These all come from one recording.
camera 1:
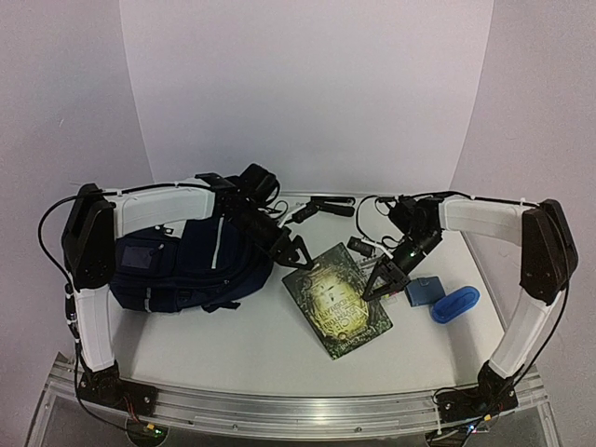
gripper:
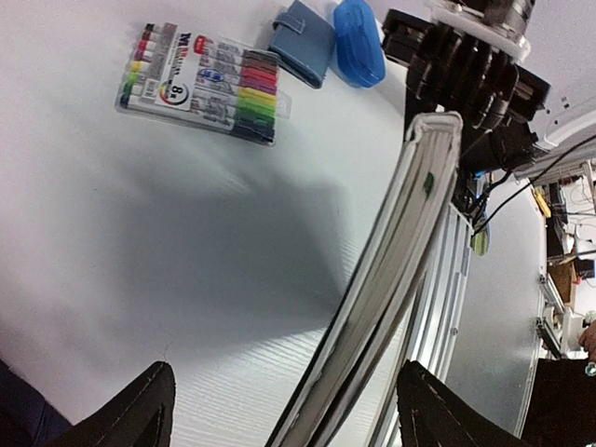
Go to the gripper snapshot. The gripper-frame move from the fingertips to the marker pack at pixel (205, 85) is 7.5 centimetres left, 8.2 centimetres up and 21.6 centimetres forward.
